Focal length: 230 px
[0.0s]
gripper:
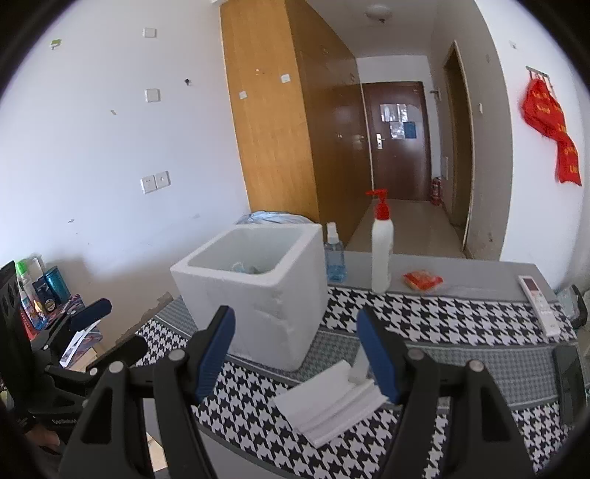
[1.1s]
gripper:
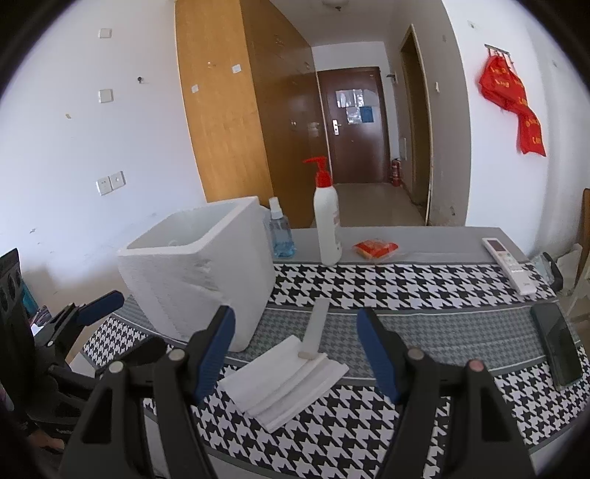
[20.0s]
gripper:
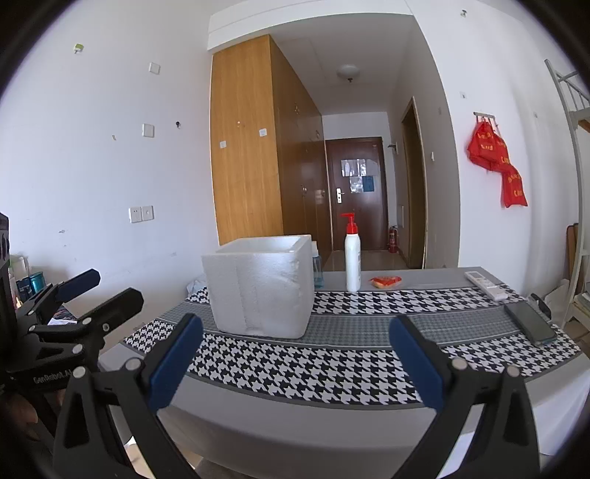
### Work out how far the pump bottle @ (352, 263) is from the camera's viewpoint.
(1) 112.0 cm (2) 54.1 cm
2

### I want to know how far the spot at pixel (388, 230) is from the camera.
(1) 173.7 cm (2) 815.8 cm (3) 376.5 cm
3

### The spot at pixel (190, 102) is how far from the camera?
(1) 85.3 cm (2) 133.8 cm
2

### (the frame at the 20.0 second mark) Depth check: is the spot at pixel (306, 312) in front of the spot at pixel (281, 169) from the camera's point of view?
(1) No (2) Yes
2

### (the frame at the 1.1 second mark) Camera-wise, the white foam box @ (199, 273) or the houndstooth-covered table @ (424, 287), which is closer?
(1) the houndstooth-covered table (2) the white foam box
2

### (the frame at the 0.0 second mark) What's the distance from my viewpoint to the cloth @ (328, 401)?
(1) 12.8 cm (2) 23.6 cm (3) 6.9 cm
2

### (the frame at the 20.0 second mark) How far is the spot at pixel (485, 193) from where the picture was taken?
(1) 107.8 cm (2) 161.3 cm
1

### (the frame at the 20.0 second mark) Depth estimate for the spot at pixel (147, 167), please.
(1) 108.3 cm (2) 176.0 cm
1

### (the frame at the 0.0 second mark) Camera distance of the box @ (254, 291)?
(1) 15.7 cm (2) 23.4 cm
2

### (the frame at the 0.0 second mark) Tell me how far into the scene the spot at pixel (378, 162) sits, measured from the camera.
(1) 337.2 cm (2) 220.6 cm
1

